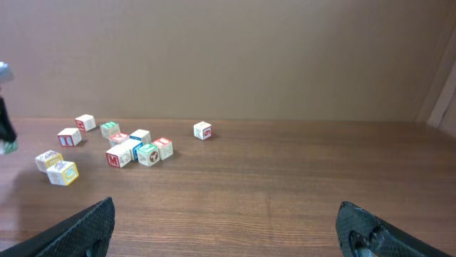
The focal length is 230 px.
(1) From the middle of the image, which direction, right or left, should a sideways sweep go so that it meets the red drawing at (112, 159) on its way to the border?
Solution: Left
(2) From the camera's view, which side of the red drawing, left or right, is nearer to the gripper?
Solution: Right
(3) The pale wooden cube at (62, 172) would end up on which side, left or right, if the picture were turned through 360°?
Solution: Left
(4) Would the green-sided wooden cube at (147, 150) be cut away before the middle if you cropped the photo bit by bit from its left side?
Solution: Yes
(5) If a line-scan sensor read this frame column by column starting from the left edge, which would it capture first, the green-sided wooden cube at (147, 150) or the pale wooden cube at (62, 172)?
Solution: The pale wooden cube
